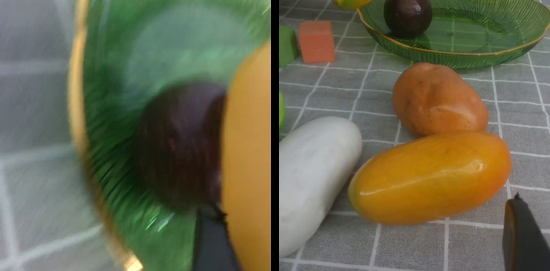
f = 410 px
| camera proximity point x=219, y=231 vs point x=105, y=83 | Point x=219, y=231 |
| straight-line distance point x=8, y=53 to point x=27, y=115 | 3.3 cm |
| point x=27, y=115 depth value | 20.7 cm |
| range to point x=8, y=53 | 20.8 cm |
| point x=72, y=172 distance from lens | 21.6 cm |
